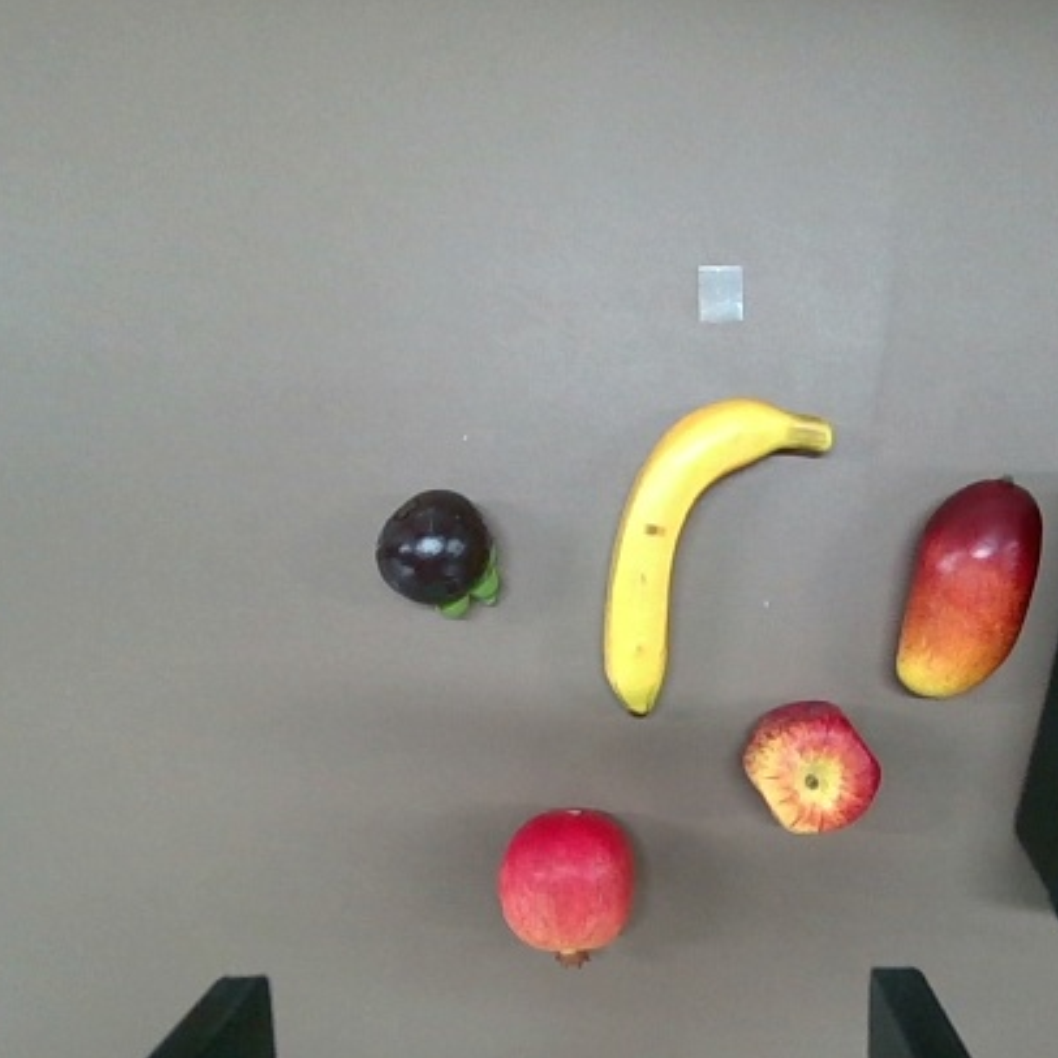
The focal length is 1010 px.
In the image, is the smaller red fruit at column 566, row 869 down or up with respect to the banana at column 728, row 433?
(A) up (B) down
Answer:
B
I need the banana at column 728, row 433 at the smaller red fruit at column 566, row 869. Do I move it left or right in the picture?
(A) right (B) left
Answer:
B
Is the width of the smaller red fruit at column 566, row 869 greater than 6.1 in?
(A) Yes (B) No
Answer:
B
